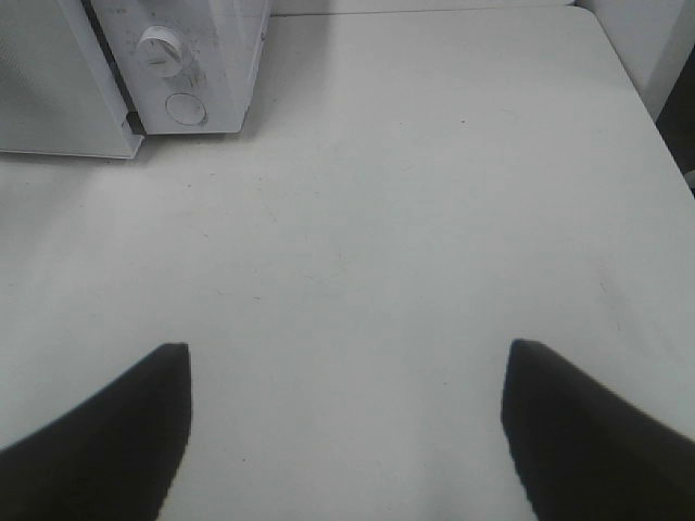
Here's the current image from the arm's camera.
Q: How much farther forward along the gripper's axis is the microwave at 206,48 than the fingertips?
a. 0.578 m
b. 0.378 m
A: b
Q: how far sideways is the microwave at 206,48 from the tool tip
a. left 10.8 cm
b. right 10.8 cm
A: a
